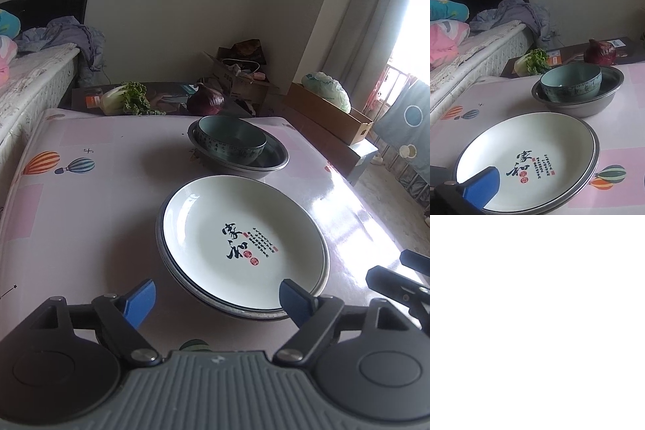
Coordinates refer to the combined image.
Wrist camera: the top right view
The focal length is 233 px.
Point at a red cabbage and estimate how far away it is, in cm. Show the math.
Location: (601, 52)
Endpoints: (586, 50), (616, 56)
Span in pixels = sqrt((616 - 586)^2 + (56 - 50)^2) = 31 px
Actual span ≈ 9.4 cm
Distance from the camera = focal length * actual span / span in pixels = 233 * 9.4 / 31 = 70.7 cm
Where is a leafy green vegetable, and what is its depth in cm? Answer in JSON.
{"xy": [534, 61], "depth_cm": 70.6}
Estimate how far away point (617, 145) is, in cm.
33.2
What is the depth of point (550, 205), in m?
0.22
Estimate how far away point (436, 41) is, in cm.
89.3
